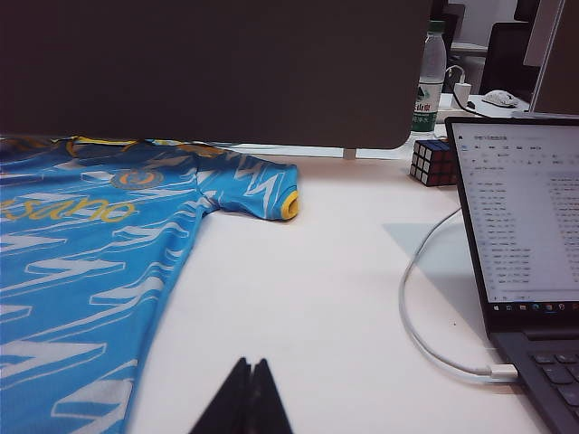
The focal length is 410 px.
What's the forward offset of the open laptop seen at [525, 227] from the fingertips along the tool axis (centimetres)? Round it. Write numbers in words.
twenty-five centimetres

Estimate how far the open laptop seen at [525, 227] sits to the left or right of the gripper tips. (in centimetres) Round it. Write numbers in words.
right: twenty-one centimetres

